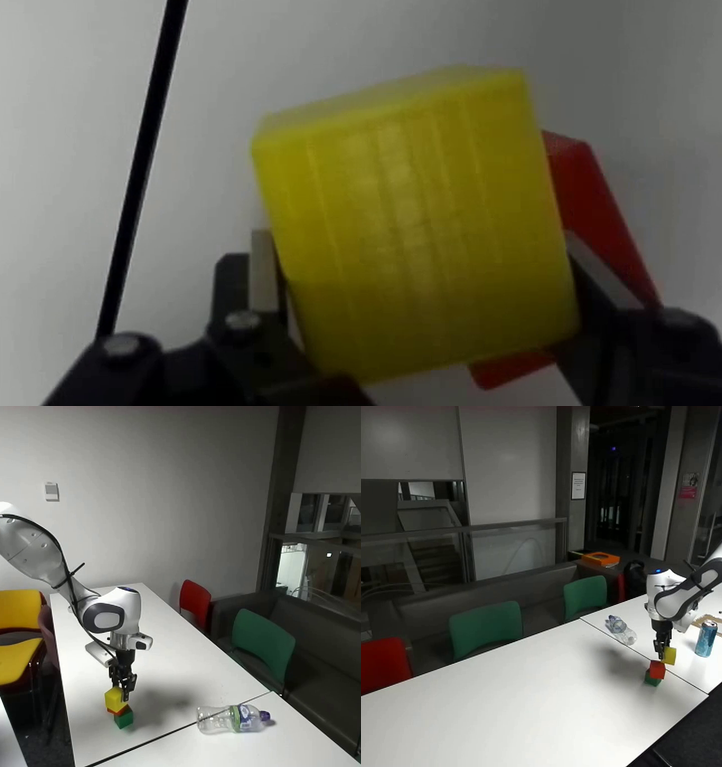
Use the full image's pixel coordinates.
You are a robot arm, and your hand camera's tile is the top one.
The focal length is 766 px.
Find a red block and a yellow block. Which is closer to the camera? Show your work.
Red block: at (595, 216), depth ≈ 18.6 cm
Yellow block: at (410, 205), depth ≈ 14.2 cm
Depths: 14.2 < 18.6
Closer: yellow block
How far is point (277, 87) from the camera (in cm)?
28.7
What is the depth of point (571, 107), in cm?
27.8
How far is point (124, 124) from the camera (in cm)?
29.6
